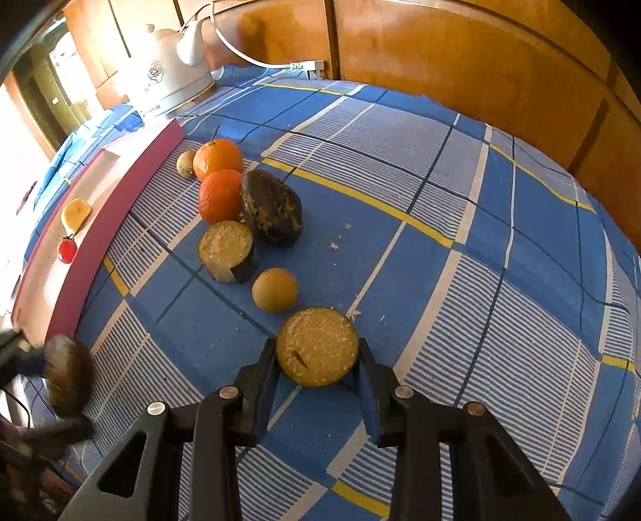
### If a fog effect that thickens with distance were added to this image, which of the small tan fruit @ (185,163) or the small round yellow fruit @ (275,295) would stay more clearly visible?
the small round yellow fruit

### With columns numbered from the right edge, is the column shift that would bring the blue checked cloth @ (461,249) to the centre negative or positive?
positive

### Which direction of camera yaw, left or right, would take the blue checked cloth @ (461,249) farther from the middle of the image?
left

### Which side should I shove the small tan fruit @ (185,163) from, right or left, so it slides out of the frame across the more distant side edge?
left

